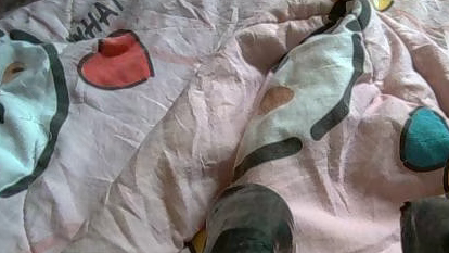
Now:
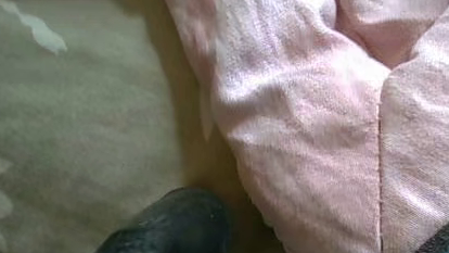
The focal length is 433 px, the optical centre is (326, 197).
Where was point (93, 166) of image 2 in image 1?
out of view
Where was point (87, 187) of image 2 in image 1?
out of view
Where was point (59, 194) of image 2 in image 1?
out of view
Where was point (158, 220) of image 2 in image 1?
on the gripper
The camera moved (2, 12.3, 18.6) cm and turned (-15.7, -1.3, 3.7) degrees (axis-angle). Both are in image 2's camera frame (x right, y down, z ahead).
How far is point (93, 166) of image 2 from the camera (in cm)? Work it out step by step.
Match in image 1: out of view, so can't triangulate
Estimated depth: about 12.1 cm
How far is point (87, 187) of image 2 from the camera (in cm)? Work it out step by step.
Match in image 1: out of view, so can't triangulate
Estimated depth: about 12.1 cm
